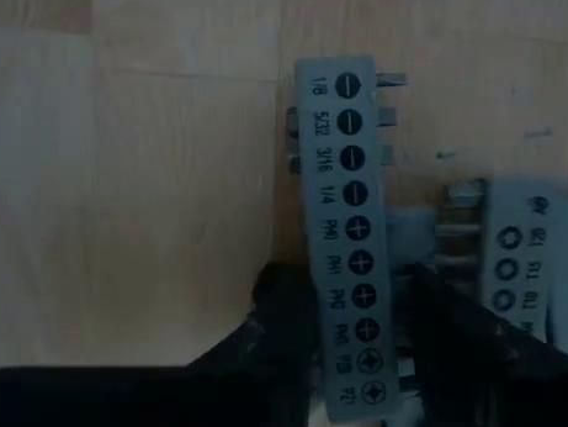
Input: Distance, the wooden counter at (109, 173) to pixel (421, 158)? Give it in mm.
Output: 73
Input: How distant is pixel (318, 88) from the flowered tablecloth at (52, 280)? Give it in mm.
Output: flowered tablecloth not found
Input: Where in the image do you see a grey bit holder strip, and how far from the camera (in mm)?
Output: (348, 236), 85 mm
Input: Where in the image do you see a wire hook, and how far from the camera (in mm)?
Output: not found
